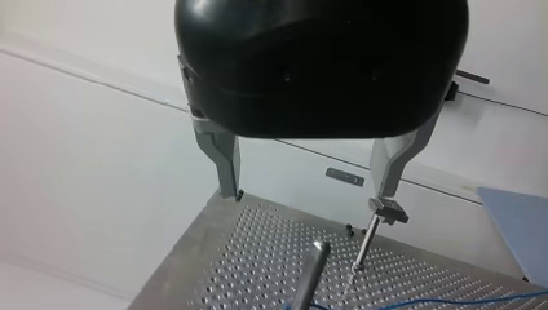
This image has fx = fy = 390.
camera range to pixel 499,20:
126.7 centimetres
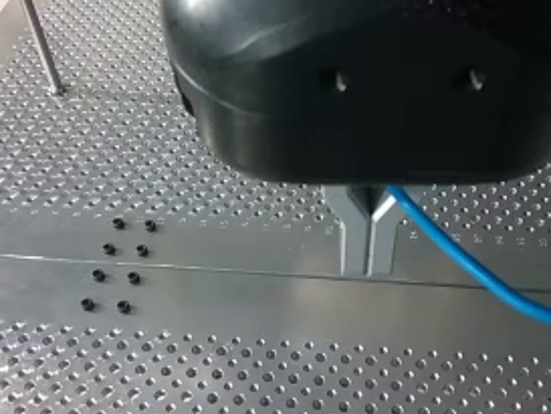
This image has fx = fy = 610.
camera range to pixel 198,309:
52.0 centimetres
